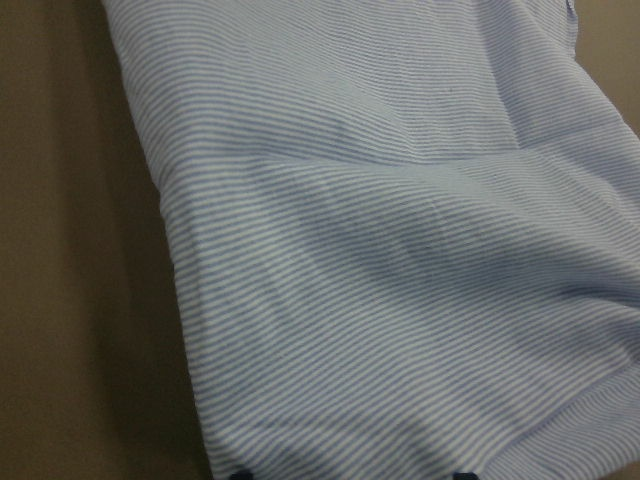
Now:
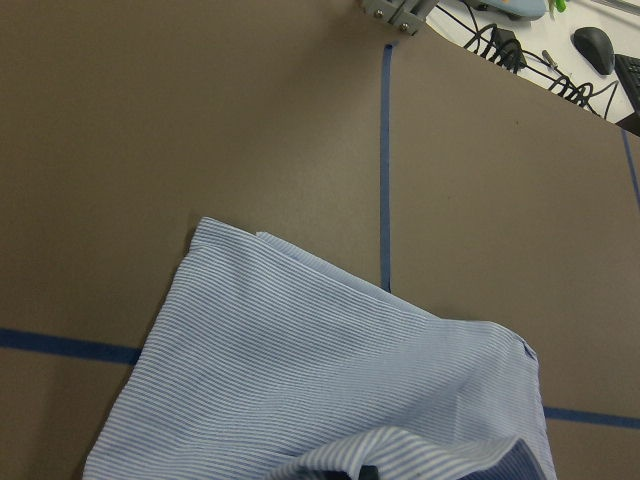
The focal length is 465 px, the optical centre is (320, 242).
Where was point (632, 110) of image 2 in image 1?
out of view
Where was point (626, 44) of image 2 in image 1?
out of view
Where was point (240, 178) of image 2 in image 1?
out of view
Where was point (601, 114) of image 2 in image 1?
out of view
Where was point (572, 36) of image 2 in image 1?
out of view
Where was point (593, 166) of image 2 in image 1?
out of view
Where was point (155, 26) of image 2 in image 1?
out of view
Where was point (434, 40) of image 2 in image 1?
out of view
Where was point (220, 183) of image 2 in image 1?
out of view
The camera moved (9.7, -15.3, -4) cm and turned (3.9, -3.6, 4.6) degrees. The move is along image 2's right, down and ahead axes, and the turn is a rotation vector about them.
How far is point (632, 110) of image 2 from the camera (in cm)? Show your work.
Match in image 1: out of view, so can't triangulate
Depth by eye ≈ 93.1 cm
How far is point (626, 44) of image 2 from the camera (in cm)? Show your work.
Match in image 1: out of view, so can't triangulate
Depth by eye ≈ 103.7 cm
